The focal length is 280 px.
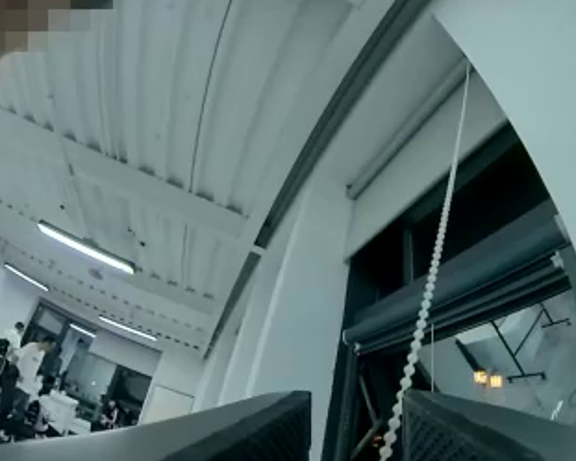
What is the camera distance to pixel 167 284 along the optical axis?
3618 mm

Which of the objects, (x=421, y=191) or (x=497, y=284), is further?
(x=421, y=191)

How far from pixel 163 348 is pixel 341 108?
6759mm

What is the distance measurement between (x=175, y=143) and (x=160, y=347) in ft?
19.381

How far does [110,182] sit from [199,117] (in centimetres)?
94.4

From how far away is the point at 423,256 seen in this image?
118.3 cm

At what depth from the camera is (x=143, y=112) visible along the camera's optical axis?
1700 millimetres

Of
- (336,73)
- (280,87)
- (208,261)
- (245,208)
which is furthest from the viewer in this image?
(208,261)

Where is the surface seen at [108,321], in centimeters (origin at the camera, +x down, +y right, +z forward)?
(182.2, -389.4, 551.6)

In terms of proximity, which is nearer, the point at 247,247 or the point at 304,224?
the point at 304,224

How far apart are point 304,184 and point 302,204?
1.590ft

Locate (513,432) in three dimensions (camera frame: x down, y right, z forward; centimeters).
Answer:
(6.0, 6.4, 5.3)

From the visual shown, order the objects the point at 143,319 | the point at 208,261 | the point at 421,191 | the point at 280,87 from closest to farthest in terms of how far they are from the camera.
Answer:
the point at 421,191 → the point at 280,87 → the point at 208,261 → the point at 143,319

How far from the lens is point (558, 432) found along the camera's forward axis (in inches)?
1.76

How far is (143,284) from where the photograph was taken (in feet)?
11.566

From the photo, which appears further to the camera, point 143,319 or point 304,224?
point 143,319

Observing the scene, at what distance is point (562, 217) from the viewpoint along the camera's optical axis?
4.80 inches

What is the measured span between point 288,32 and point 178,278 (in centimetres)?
304.6

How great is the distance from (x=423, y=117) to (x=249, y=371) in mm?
1577

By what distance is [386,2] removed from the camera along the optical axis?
0.782 meters

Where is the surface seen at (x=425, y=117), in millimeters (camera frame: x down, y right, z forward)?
(-422, 478, 904)

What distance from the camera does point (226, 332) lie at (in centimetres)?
345.1

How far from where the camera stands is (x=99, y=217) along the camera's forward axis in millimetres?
2825
